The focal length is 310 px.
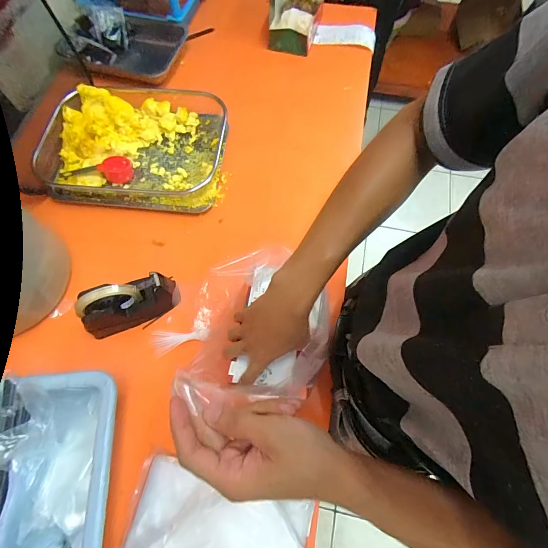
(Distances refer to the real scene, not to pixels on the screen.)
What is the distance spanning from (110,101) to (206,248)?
405 millimetres

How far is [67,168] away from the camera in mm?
637

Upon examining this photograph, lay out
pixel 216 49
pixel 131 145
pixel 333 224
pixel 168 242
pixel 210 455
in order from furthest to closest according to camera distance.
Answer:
pixel 216 49 > pixel 131 145 > pixel 168 242 > pixel 333 224 > pixel 210 455

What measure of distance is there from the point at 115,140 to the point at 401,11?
1607 mm

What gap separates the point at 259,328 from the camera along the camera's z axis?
0.369 meters

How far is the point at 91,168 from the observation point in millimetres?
633

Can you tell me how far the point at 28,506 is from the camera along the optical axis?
1.379 ft

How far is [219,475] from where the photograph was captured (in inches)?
8.98

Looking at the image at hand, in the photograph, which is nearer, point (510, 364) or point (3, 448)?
point (510, 364)

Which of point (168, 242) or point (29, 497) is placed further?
point (168, 242)

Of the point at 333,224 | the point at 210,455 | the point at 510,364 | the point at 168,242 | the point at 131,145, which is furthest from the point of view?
the point at 131,145

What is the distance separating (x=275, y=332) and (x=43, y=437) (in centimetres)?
34.2

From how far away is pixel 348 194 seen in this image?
0.343m

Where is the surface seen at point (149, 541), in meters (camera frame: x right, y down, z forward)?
(-0.168, 0.361, 0.419)

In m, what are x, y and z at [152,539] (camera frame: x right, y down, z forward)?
(-0.163, 0.358, 0.419)

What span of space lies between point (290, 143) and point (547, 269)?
0.720 metres

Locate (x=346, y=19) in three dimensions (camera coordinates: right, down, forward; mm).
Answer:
(197, -692, 847)

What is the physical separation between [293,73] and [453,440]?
2.838 feet

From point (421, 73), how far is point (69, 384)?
2055mm

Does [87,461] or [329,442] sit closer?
[329,442]

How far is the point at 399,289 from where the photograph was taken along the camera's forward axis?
293mm

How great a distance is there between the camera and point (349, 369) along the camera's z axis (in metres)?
0.374

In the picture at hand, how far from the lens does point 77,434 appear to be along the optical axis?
0.446 m
